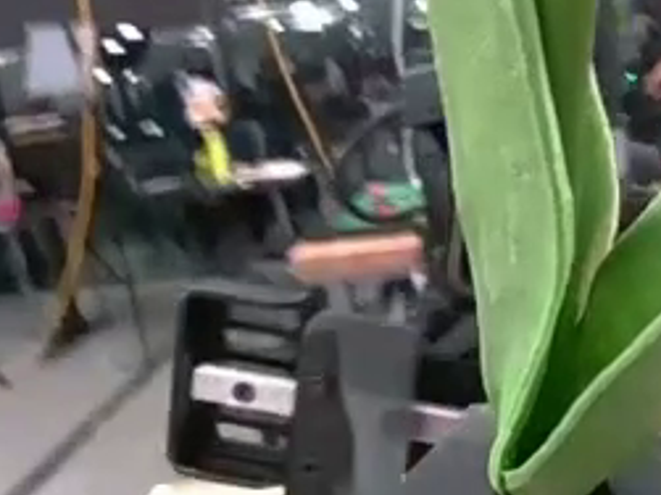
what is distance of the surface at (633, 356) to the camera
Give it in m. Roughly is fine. Roughly 0.08 m.
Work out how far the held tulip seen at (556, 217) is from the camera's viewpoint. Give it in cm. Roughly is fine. It's roughly 9 cm from the lens.
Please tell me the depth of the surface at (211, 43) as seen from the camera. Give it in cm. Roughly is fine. About 497 cm from the camera.
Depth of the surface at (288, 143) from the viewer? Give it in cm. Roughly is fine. Close to 493 cm.
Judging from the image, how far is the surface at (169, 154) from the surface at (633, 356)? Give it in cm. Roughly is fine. About 463 cm.
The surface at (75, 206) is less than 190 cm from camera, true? No.
